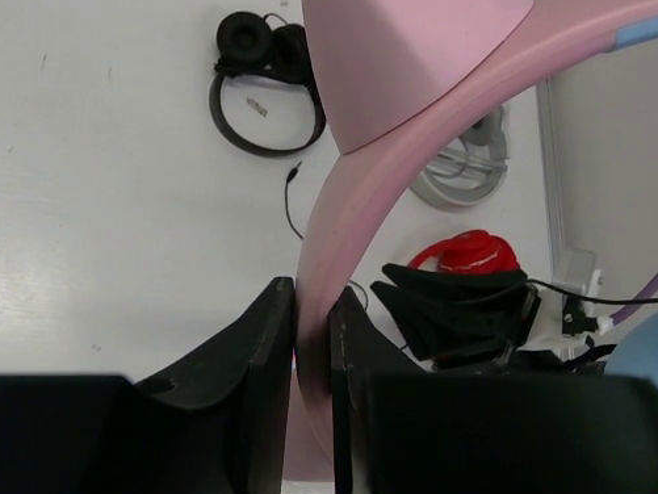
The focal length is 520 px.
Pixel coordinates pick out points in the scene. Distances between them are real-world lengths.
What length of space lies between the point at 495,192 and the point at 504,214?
40 mm

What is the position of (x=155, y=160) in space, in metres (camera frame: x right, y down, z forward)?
(-0.192, -0.095, 0.570)

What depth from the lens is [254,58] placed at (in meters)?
0.603

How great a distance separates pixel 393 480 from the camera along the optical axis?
3.4 centimetres

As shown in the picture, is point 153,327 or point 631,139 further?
point 631,139

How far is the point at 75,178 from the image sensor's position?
1.722 feet

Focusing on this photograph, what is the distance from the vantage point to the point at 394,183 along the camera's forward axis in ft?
0.347

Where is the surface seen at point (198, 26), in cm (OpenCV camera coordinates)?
(-15.9, -27.0, 62.4)

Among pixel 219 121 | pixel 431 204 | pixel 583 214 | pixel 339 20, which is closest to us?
pixel 339 20

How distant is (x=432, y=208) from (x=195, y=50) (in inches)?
15.51

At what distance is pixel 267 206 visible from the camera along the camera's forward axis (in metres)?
0.630

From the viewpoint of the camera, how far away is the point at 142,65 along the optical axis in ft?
1.904

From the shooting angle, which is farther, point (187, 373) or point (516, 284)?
point (516, 284)

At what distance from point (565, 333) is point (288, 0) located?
0.565 m

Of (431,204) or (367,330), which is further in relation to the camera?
(431,204)

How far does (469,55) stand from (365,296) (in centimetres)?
59.2

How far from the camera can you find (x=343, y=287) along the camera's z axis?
0.122 meters

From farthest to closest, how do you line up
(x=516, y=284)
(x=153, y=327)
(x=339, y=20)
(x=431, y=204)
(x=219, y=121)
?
(x=431, y=204)
(x=219, y=121)
(x=153, y=327)
(x=516, y=284)
(x=339, y=20)

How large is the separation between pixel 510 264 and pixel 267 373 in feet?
2.221

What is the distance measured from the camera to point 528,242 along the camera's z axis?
0.866 m

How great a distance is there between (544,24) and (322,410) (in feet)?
0.327

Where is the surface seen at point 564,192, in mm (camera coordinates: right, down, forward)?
(447, -104, 973)

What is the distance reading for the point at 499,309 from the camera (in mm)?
404
